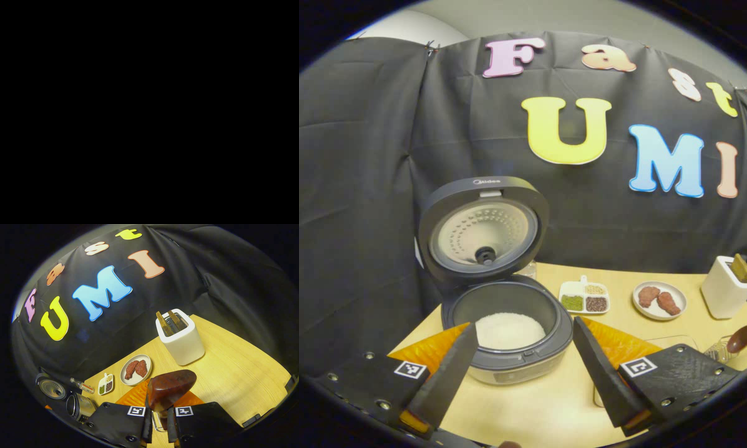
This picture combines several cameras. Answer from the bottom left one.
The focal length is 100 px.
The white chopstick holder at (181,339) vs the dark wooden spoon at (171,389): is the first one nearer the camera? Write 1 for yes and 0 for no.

0

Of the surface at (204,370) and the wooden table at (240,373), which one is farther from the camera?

the surface at (204,370)

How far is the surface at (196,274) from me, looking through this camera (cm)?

55.1 centimeters

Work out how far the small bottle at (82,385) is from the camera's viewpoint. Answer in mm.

470 millimeters

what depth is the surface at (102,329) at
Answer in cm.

62.3 centimeters

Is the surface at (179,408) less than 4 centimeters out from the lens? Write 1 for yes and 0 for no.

0

